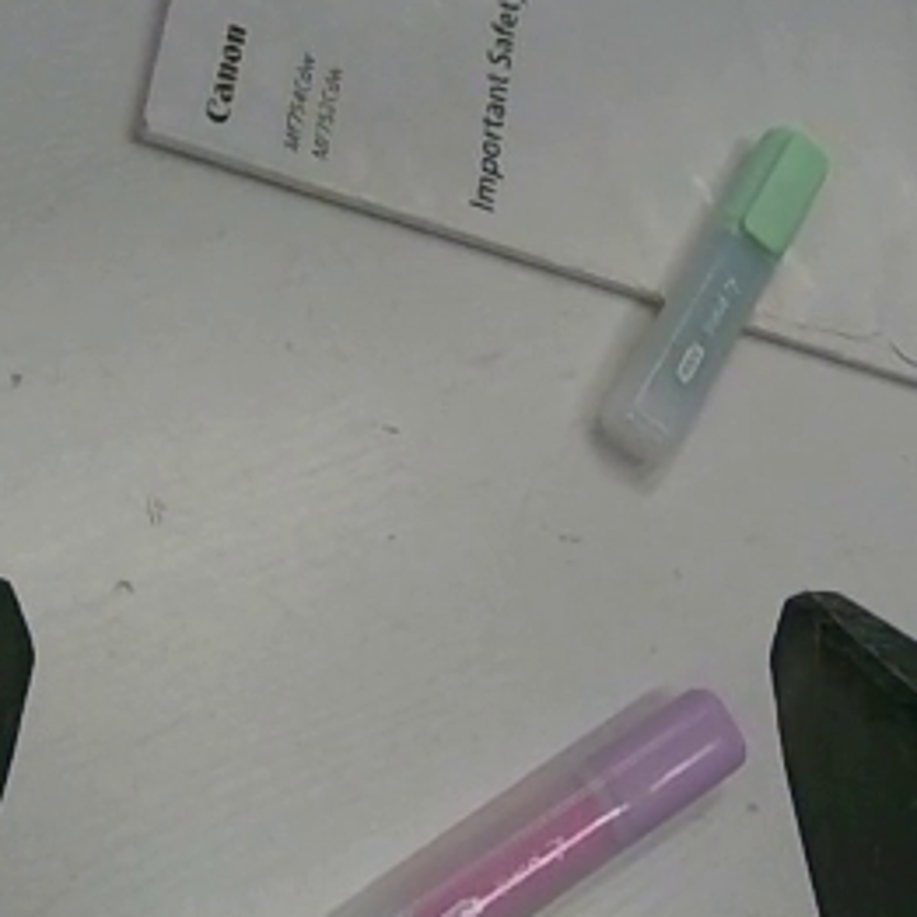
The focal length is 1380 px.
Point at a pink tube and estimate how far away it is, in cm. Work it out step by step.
Location: (533, 852)
Endpoints: (497, 798), (563, 893)
Span in pixels = sqrt((563 - 497)^2 + (893 - 798)^2) = 116 px
True span ≈ 2.7 cm
Depth = focal length * true span / span in pixels = 1380 * 2.7 / 116 = 32.1 cm
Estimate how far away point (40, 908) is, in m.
0.293
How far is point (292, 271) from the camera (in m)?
0.361
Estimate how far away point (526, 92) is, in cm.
40.2
